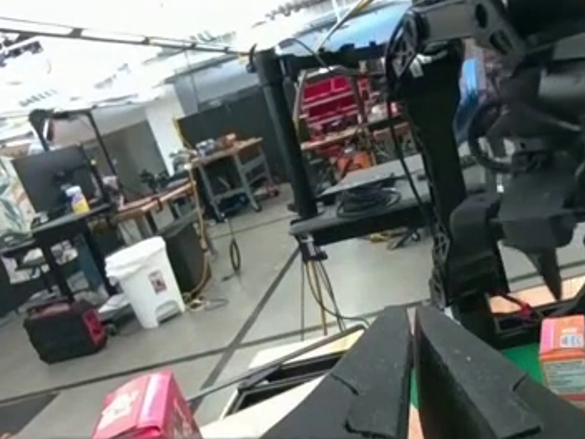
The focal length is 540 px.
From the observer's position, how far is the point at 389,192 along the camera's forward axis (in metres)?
1.236

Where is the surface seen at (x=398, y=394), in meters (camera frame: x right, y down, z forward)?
(0.013, 0.022, 0.067)

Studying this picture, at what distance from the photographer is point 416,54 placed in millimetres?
587

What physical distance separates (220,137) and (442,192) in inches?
209.24

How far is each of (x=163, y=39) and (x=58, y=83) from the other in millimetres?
1159

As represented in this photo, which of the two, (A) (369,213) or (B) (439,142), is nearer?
(B) (439,142)

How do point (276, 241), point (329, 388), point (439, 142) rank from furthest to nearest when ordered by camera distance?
point (276, 241), point (439, 142), point (329, 388)

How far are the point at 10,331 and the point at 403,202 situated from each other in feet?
17.683

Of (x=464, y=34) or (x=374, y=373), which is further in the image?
(x=464, y=34)

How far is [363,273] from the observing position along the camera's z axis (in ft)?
12.081

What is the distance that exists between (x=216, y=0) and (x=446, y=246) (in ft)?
16.617

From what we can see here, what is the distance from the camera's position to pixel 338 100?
4.790 meters

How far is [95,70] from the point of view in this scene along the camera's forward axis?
5.609m

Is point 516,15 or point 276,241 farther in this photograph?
point 276,241

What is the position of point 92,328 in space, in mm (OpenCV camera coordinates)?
(-1435, 794, 4097)

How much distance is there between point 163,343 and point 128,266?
2.149 ft

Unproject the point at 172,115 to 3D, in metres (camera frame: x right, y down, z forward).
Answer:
(-1.215, -1.067, 5.786)

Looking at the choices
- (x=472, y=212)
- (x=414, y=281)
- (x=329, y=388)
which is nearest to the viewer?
(x=329, y=388)

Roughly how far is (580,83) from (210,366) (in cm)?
306.7

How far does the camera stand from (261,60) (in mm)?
1249

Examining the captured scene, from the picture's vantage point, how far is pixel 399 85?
62.3 centimetres

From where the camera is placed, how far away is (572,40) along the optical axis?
34.4 centimetres

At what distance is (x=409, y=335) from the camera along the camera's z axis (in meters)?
0.090
